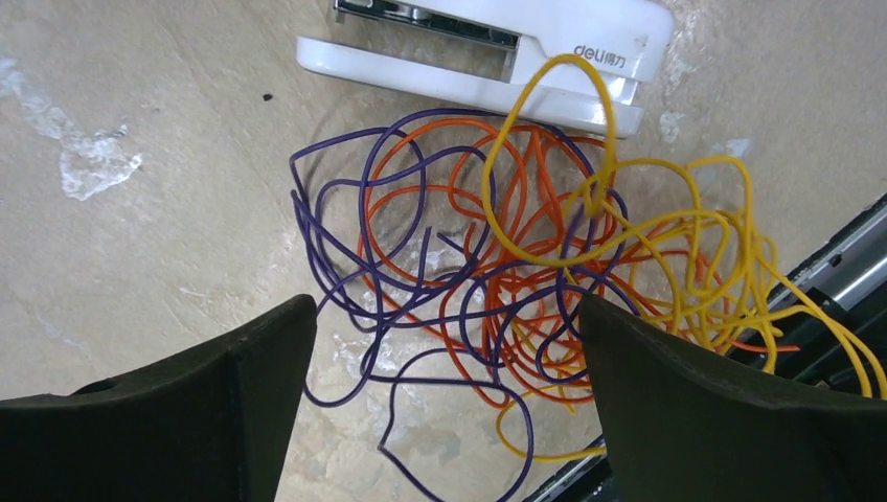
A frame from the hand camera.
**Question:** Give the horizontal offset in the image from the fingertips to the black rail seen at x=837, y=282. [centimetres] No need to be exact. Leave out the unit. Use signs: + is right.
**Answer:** 16

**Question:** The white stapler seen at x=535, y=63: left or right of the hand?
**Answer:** right

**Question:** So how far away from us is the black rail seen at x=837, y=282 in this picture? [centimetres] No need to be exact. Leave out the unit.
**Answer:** 19

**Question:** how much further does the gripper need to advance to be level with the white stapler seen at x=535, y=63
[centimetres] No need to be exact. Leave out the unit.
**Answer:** 4

